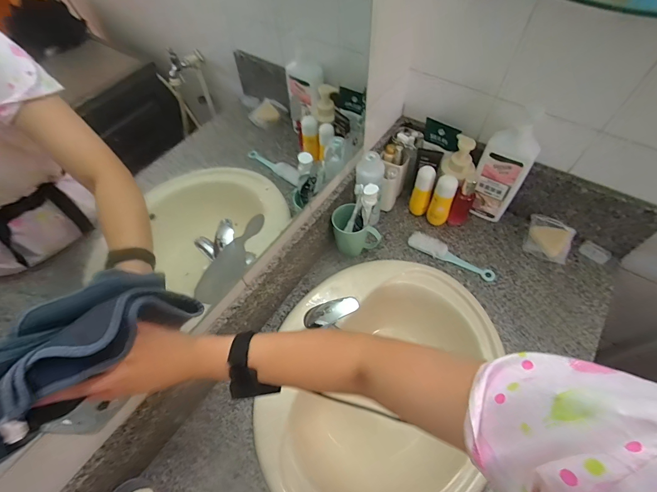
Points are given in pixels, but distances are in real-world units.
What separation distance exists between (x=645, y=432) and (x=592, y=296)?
681 millimetres

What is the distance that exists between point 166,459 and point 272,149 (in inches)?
31.20

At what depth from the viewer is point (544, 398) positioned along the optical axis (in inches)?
8.26

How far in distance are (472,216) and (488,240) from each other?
0.258 feet

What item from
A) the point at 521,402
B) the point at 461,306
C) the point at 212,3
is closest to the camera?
the point at 521,402

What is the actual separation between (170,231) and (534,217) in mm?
939

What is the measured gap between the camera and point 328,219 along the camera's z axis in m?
0.722

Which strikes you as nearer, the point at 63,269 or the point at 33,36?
the point at 63,269

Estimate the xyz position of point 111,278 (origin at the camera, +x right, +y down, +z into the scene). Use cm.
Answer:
(-26.1, 3.8, 39.0)

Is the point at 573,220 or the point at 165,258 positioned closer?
the point at 573,220

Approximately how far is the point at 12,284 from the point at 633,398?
3.608 ft

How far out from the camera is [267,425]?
59.3 cm

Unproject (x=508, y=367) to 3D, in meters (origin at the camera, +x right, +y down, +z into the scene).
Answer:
(0.138, 0.093, 0.249)

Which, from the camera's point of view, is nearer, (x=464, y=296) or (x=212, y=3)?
(x=464, y=296)

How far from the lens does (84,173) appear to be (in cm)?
53.1

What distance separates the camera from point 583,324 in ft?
2.195

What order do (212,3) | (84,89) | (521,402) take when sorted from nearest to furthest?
(521,402)
(212,3)
(84,89)

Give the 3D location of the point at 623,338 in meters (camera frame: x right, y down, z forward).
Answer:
(0.841, 0.263, 0.926)

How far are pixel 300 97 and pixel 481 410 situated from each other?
0.849m

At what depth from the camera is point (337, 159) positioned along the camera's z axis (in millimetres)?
659

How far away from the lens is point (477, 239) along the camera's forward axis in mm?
787

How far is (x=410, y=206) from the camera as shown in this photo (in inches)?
33.12

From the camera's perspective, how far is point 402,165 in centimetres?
78.9
